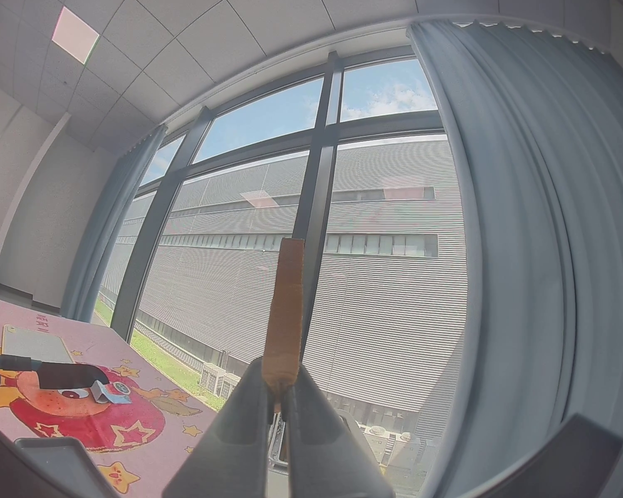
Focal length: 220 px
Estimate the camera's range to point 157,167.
199.5 centimetres

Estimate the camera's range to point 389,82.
112.6 centimetres

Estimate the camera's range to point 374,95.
113.1 centimetres

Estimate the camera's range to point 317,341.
79.2 centimetres

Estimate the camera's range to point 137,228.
169.5 centimetres

